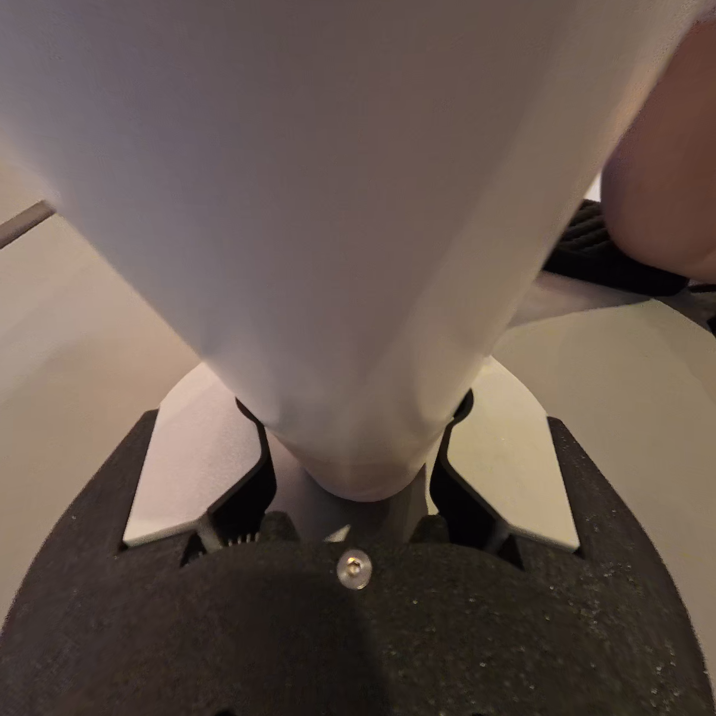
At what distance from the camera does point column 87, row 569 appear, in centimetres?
5.2 centimetres.
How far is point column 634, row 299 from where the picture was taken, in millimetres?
277 millimetres.
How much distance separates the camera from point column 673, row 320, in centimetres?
26.7 centimetres.
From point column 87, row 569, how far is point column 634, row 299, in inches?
15.3 inches.
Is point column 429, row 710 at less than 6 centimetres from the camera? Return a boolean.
True
